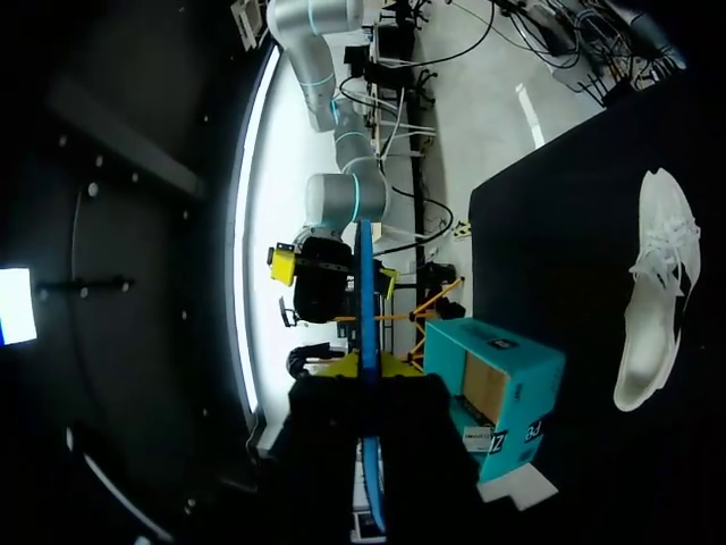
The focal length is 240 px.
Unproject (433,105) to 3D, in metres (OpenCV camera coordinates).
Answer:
(0.859, -2.127, 2.545)

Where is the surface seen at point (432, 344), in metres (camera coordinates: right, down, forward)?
(0.196, 0.238, 0.686)

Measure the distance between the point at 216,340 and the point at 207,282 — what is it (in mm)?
815

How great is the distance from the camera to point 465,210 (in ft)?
6.99

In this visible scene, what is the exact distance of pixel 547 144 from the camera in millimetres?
337

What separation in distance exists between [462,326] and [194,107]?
4064mm

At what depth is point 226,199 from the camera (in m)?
2.74

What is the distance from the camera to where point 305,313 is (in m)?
0.30

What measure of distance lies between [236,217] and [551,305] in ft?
10.67

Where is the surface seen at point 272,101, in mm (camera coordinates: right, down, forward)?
(-1565, -2690, 2989)

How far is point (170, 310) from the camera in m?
2.28

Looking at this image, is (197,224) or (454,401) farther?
(197,224)

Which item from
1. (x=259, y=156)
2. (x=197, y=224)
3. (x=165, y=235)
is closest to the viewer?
(x=165, y=235)

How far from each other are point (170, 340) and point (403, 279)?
3322 millimetres

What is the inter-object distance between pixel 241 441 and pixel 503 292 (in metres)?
4.24

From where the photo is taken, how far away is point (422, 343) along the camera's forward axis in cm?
258.2

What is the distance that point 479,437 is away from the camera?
0.45 metres

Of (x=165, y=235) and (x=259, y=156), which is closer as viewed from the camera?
(x=165, y=235)

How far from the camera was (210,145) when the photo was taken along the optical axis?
8.828ft

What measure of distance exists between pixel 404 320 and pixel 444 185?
1804mm

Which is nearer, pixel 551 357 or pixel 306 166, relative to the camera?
pixel 551 357

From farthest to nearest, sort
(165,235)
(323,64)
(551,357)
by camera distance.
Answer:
(165,235)
(323,64)
(551,357)

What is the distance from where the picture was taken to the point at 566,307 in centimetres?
32.6
